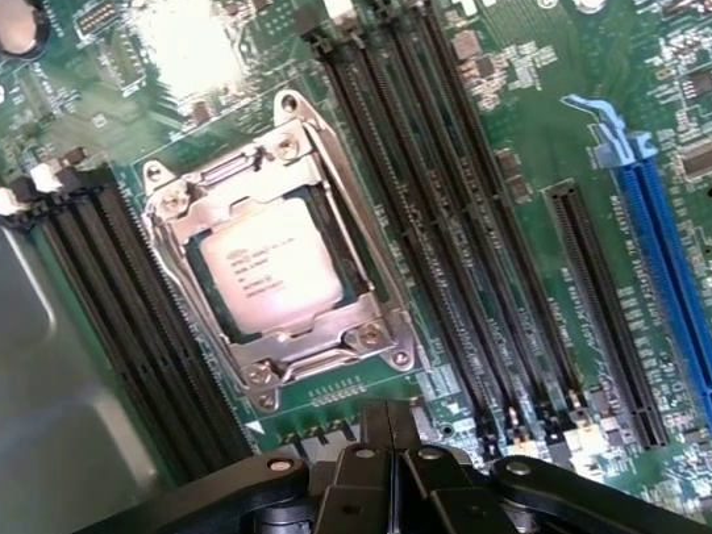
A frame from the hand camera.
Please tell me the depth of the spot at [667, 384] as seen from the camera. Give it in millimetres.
Around 170 mm.

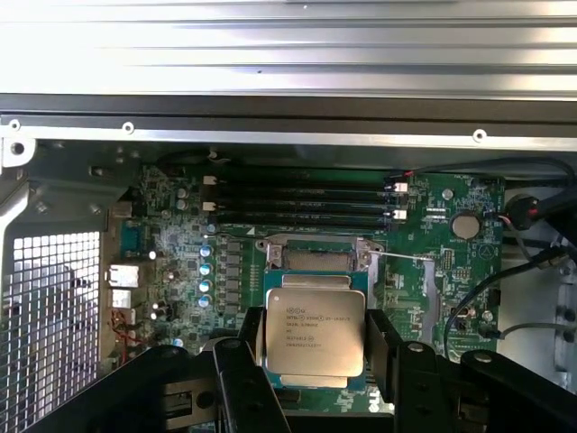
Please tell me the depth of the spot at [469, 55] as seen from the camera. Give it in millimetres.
Around 300 mm.

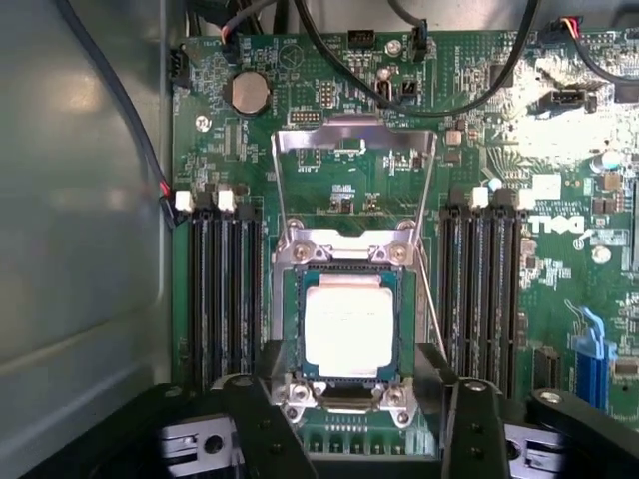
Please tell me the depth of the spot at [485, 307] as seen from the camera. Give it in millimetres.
Around 191 mm.

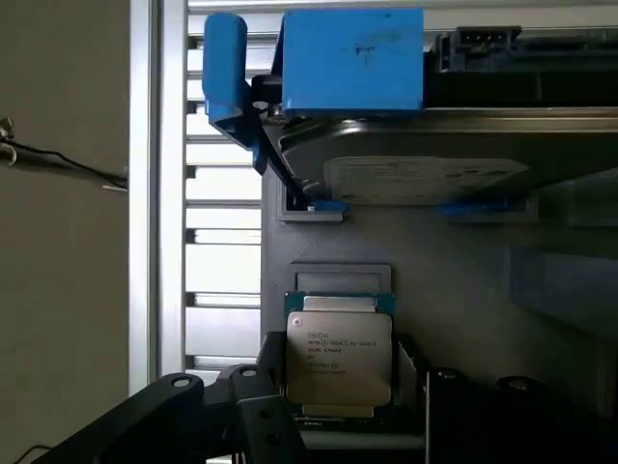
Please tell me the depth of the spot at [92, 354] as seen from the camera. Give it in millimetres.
Around 1107 mm.

